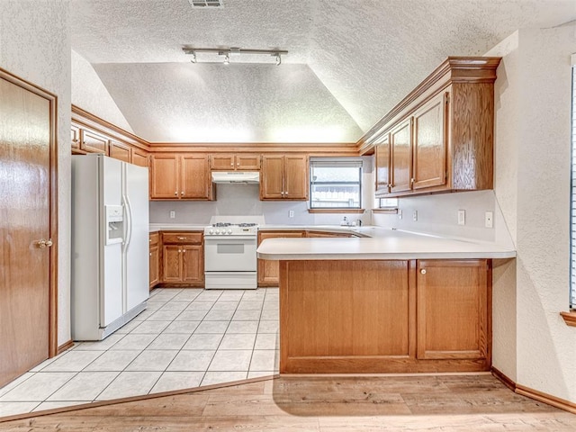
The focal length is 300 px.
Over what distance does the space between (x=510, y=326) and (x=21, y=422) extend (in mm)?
2981

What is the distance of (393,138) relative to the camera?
3.25 m

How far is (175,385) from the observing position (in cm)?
202

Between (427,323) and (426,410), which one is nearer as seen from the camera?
(426,410)

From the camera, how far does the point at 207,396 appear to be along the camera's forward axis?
191cm

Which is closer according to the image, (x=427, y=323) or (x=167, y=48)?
(x=427, y=323)

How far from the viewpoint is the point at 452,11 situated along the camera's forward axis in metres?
2.04

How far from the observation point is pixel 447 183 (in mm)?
2166

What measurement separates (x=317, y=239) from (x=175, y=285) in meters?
2.95

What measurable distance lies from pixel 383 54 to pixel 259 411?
3.02 m

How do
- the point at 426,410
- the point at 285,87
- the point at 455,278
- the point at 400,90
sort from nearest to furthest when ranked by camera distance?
1. the point at 426,410
2. the point at 455,278
3. the point at 400,90
4. the point at 285,87

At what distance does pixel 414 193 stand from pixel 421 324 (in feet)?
4.11

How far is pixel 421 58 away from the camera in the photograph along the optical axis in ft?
8.48

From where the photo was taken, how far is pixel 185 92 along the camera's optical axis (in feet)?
13.6

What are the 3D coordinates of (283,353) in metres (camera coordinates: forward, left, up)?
(2.13, 0.03, -0.96)

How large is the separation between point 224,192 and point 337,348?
11.8ft

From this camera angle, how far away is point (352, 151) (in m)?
4.87

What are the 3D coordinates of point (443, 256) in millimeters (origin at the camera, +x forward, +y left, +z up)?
(2006, -1025, -265)

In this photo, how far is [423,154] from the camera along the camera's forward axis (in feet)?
8.36

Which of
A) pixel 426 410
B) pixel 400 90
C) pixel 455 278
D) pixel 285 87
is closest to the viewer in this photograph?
pixel 426 410

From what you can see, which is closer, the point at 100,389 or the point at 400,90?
the point at 100,389

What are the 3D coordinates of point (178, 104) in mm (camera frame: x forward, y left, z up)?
(4348, 1566, 1591)

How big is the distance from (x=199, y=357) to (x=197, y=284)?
2.32 meters
